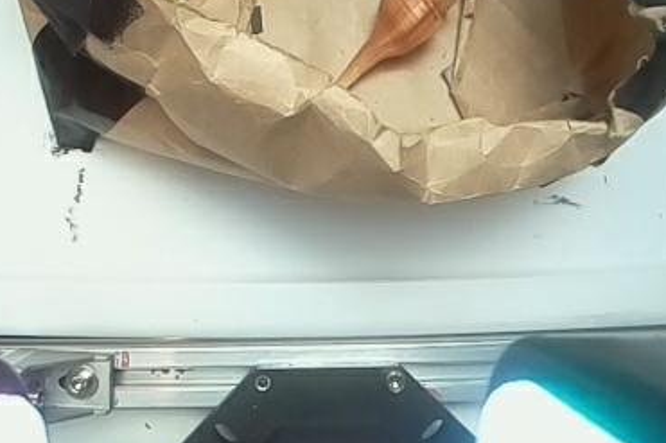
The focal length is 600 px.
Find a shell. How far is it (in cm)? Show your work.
Location: (404, 15)
Endpoints: (377, 15), (424, 42)
Size in pixels = √((424 − 377)² + (42 − 15)²) = 54 px
Physical size ≈ 2.6 cm
Depth = focal length × physical size / size in pixels = 600 × 2.6 / 54 = 28.9 cm
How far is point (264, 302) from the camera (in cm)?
28.4
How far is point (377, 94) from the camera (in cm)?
29.3
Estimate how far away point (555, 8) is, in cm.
29.4
